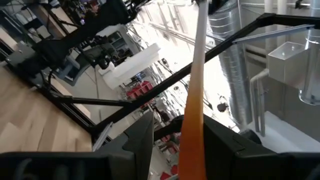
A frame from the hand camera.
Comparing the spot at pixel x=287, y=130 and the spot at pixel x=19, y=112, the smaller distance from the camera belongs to the spot at pixel x=19, y=112.
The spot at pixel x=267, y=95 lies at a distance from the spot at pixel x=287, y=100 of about 0.3 m.
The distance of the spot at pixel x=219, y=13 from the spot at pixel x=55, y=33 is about 2.2 m.
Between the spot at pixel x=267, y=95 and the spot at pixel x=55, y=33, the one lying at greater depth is the spot at pixel x=267, y=95.
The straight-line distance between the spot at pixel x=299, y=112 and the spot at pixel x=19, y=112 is 3.4 m.
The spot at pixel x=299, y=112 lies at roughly 2.6 m from the camera.
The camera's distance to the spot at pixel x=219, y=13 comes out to 2.4 m.
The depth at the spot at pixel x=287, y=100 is 2.7 m.
